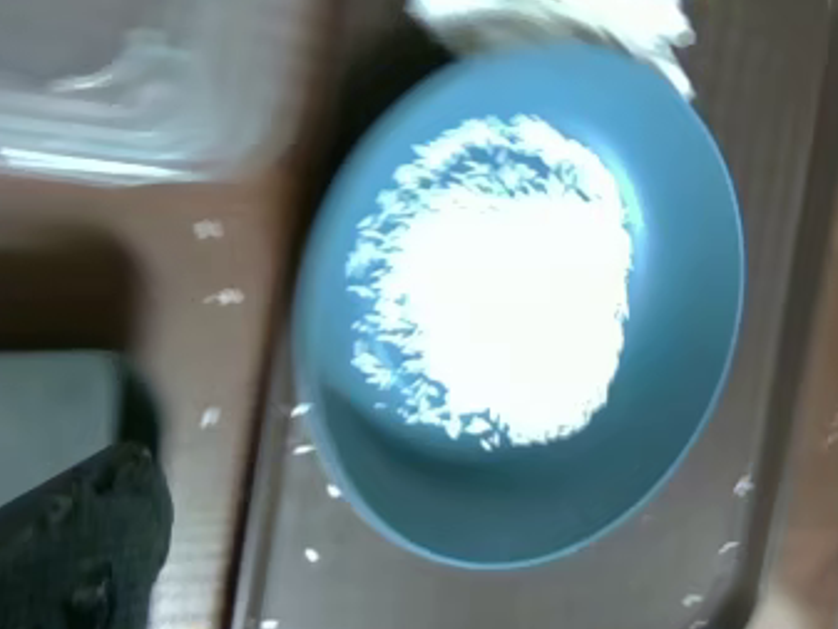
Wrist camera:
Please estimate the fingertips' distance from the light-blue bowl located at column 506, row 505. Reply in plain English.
That's about 10 in.
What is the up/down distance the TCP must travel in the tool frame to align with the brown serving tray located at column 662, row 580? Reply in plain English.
You need 12 in down.
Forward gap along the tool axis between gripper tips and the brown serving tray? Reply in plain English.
Looks like 9 in.
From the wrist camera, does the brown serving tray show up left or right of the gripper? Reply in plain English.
From what I can see, right.
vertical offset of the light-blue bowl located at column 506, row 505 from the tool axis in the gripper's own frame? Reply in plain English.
It's 8 in down.
